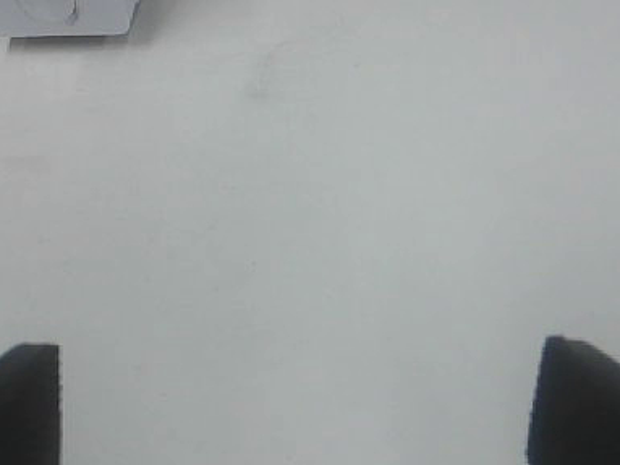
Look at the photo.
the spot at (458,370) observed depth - 38 centimeters
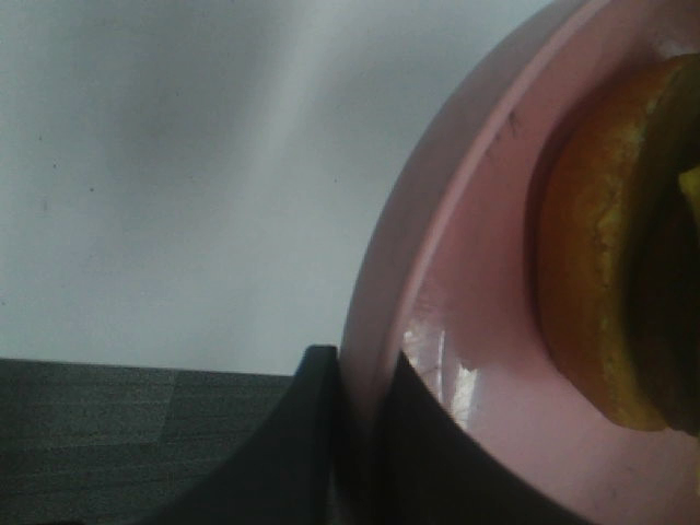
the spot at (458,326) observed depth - 13 centimeters
